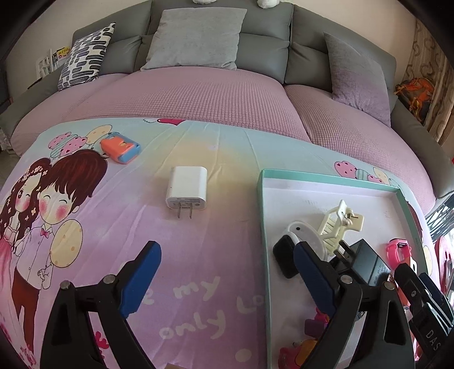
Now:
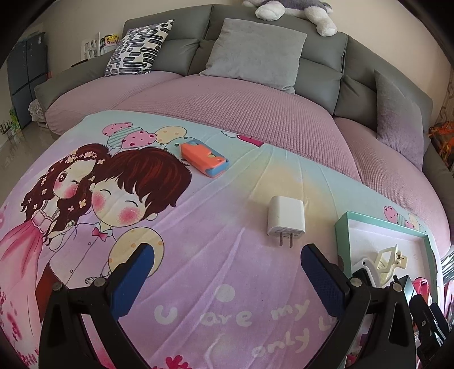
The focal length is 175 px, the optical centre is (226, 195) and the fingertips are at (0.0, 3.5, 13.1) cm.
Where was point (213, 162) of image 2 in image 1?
[122, 150]
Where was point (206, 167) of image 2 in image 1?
[117, 155]
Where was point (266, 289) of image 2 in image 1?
[166, 265]
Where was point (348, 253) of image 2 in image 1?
[262, 217]
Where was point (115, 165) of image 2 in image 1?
[54, 173]
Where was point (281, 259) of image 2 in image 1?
[183, 231]
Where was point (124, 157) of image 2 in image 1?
[61, 163]
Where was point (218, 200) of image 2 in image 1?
[126, 183]
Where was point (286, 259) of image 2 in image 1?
[189, 232]
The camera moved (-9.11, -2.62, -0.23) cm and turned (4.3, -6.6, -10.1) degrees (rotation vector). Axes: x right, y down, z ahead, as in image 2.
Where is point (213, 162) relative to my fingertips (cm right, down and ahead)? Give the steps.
In image 1: (122, 150)
Lens distortion: too large to triangulate
Depth by eye ≈ 23.0 cm
Right of the camera = (x − centre x) × depth ÷ focal length = (213 − 226) × 23.0 ÷ 175 = -1.7 cm
Down from the camera = (y − centre y) × depth ÷ focal length = (162 − 195) × 23.0 ÷ 175 = -4.3 cm
Offset = (right, down, depth) − fingertips = (-1.7, -4.3, 23.0) − (0.0, 3.5, 13.1) = (-1.7, -7.8, 9.9) cm
Between the fingers? no
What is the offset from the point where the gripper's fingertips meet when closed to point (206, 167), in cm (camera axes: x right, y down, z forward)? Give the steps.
In image 1: (117, 155)
Lens distortion: too large to triangulate
Depth by eye ≈ 22.9 cm
Right of the camera = (x − centre x) × depth ÷ focal length = (206 − 226) × 22.9 ÷ 175 = -2.6 cm
Down from the camera = (y − centre y) × depth ÷ focal length = (167 − 195) × 22.9 ÷ 175 = -3.7 cm
Offset = (right, down, depth) − fingertips = (-2.6, -3.7, 22.9) − (0.0, 3.5, 13.1) = (-2.6, -7.2, 9.8) cm
Between the fingers? no
